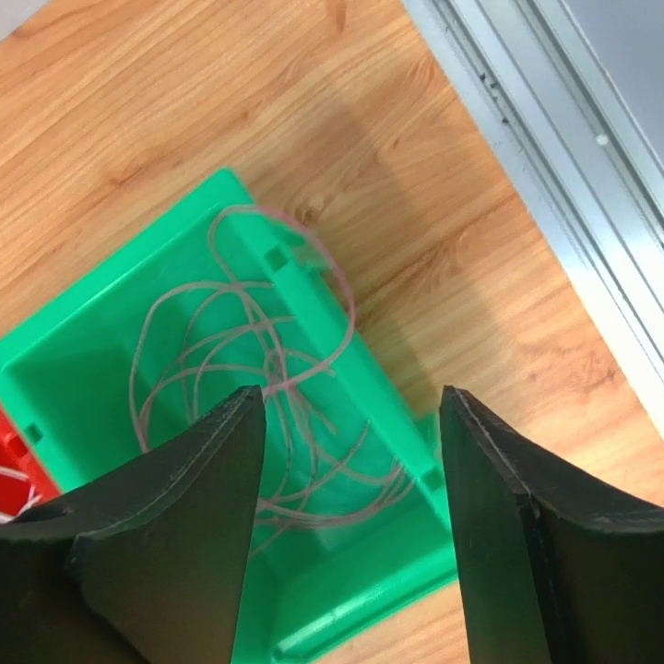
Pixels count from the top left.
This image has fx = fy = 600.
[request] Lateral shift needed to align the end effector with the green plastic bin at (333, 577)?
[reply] 0.008 metres left
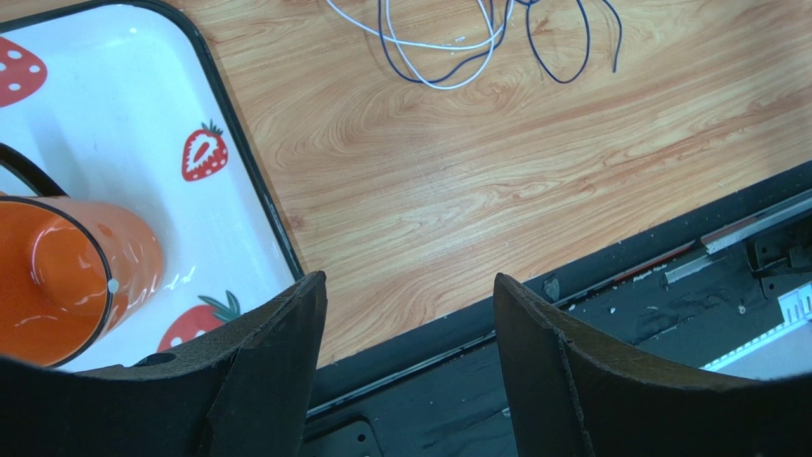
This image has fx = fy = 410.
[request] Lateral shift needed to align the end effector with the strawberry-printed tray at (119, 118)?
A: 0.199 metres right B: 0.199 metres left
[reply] B: 0.199 metres left
